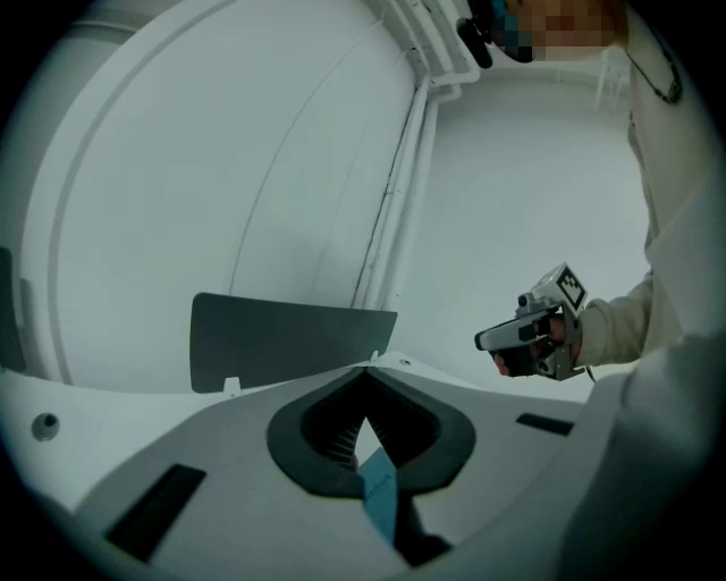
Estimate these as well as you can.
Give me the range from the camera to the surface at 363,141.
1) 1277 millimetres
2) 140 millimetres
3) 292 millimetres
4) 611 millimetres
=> 4
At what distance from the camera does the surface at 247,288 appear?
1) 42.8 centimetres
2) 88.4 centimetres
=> 1
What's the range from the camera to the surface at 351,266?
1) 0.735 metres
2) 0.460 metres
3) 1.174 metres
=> 1
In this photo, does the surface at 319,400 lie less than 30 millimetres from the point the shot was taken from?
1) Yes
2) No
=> 2
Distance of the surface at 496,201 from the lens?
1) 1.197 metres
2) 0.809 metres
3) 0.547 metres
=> 2
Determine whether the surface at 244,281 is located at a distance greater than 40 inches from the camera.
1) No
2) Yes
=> 1
